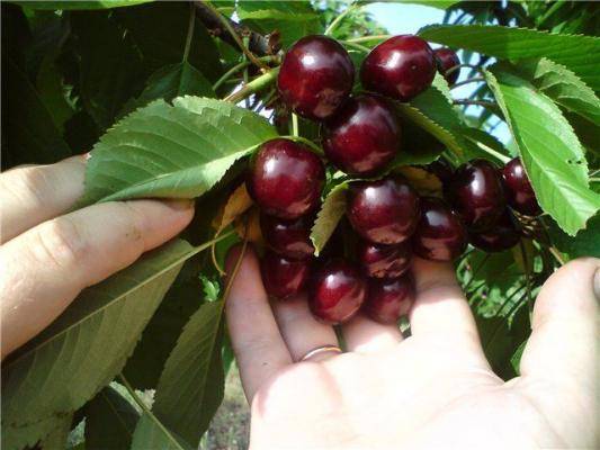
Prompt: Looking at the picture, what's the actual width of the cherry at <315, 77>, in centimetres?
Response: 2.6

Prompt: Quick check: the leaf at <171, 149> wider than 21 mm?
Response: yes

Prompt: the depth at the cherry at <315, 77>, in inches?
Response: 12.9

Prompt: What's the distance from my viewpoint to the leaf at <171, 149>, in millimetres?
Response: 337

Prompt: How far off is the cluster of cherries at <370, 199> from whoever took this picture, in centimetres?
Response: 33.7

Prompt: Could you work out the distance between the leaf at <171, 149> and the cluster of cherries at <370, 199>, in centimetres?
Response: 6.6

